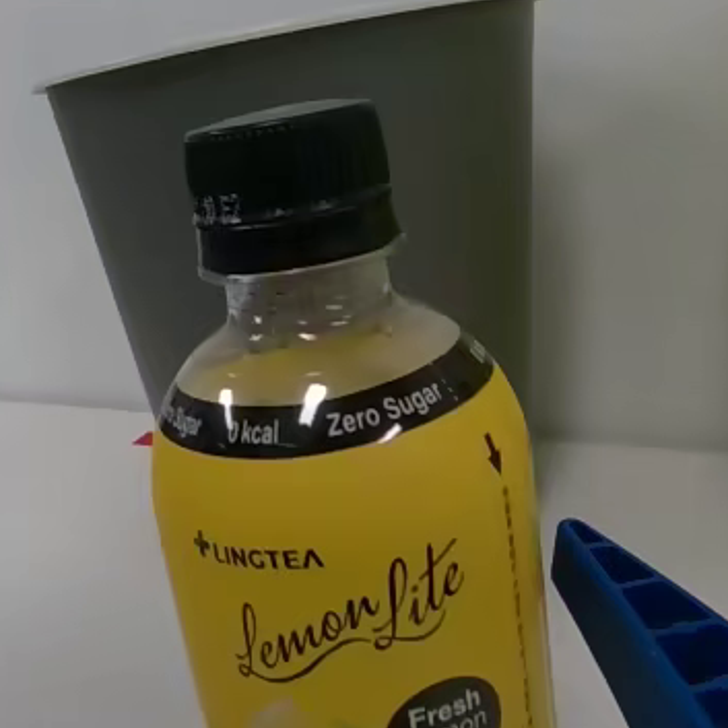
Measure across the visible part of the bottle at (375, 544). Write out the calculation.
Physical size ≈ 5.7 cm
Endpoints: (166, 564), (536, 529)
Size in the image = √((536 - 166)² + (564 - 529)²) = 372 px
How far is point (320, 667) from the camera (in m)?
0.114
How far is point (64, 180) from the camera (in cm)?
56.9
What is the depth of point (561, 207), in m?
0.409
